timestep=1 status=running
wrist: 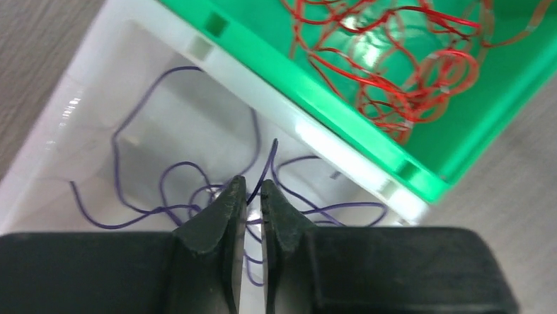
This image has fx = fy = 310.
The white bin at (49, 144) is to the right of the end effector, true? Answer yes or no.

no

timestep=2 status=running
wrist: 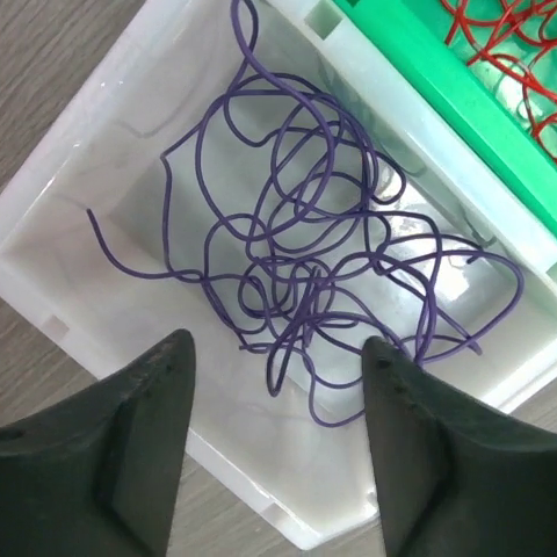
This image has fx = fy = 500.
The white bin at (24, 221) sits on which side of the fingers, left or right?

left

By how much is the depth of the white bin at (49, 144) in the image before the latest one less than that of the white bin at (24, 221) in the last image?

25 mm

